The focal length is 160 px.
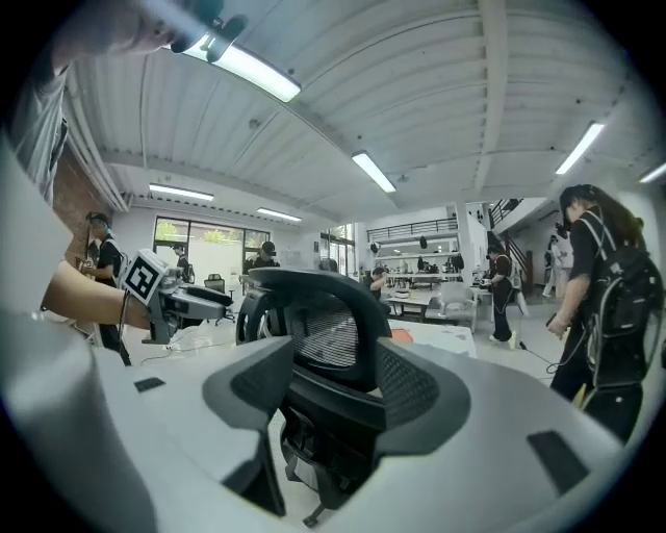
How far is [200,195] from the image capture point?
7.418ft

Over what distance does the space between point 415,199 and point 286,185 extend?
10.148 feet

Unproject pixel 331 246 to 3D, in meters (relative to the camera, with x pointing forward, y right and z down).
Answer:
(5.474, -0.080, -0.599)

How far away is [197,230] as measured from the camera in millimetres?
3575

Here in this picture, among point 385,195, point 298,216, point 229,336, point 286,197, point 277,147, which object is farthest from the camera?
point 298,216

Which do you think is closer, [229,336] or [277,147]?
[277,147]

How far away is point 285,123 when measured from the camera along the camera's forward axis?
4.795ft

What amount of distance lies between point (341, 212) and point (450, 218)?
16.744 feet

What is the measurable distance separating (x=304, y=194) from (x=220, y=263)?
3.207 metres

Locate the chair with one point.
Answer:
(324, 324)

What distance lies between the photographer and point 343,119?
144.6cm

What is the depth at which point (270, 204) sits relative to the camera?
3849 millimetres

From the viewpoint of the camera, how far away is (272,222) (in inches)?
201.06

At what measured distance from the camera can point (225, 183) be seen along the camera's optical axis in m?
2.388

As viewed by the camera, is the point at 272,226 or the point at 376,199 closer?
the point at 376,199

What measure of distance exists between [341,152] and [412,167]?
135.8 centimetres

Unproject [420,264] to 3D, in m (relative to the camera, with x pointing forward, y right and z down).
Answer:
(3.043, 1.833, 0.037)

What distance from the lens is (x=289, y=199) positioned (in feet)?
11.763
